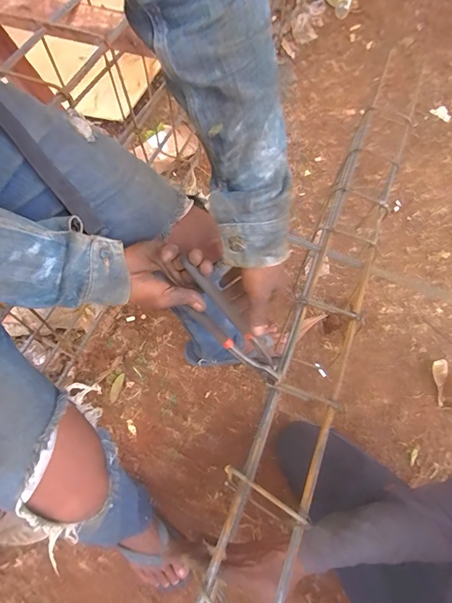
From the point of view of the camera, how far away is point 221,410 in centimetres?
84.1

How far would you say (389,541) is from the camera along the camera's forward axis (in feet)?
1.549

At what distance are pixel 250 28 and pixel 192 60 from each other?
1.90 inches

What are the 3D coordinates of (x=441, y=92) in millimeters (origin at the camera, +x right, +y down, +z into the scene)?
(764, -740, 1365)

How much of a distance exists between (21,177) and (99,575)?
0.727 meters

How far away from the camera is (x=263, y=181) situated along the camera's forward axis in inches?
13.73

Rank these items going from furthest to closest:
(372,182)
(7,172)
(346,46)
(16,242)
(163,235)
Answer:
(346,46)
(372,182)
(163,235)
(7,172)
(16,242)

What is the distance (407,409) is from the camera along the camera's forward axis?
0.858 m

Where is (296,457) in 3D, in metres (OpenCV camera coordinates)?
(0.145, 0.322, 0.748)

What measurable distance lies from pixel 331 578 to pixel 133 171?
2.636 ft

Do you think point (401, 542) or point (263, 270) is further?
point (401, 542)

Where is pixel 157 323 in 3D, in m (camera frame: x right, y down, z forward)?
(-0.176, 0.058, 0.929)

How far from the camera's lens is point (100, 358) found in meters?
0.877

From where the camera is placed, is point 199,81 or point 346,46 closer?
point 199,81

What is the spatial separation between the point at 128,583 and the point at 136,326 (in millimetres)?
541

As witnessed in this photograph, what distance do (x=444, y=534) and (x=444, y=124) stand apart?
1299 mm

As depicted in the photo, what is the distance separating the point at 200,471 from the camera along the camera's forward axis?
77.9 cm

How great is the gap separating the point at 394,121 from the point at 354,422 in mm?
1033

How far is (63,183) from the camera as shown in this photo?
1.281 feet

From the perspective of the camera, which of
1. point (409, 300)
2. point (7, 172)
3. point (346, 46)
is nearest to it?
point (7, 172)

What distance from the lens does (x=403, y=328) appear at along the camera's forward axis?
957 mm

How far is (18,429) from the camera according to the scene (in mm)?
315

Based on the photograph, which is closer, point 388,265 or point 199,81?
point 199,81
